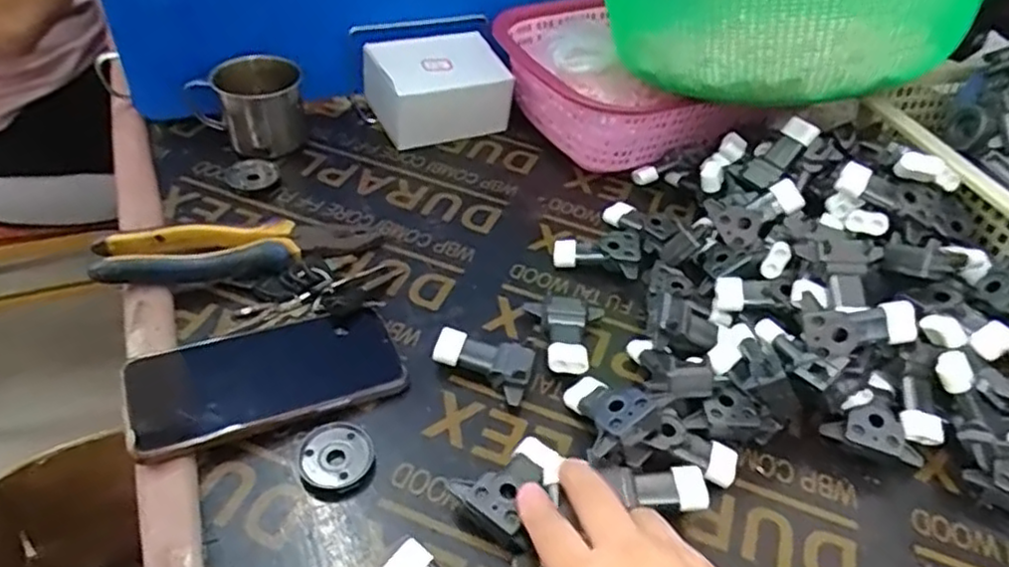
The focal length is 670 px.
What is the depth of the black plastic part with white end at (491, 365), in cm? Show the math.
Edge pixels: (435, 343), (529, 381)
Real span across the view ≈ 6.9 cm
Apparent span = √((529 − 435)² + (381 − 343)²) = 101 px
Depth = focal length × real span / apparent span = 670 × 6.9 / 101 = 45.8 cm
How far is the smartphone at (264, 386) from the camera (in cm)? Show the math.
Edge pixels: (124, 419), (393, 342)
Real span across the view ≈ 17.7 cm
Apparent span = √((393 − 124)² + (419 − 342)²) = 280 px
Depth = focal length × real span / apparent span = 670 × 17.7 / 280 = 42.4 cm
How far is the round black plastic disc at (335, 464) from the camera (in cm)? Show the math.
Edge pixels: (296, 460), (375, 460)
Real span across the view ≈ 4.7 cm
Apparent span = 375 − 296 = 79 px
Depth = focal length × real span / apparent span = 670 × 4.7 / 79 = 39.9 cm
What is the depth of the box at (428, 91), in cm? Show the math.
Edge pixels: (362, 85), (514, 85)
Real span across the view ≈ 14.8 cm
Apparent span = 514 − 362 = 152 px
Depth = focal length × real span / apparent span = 670 × 14.8 / 152 = 65.2 cm
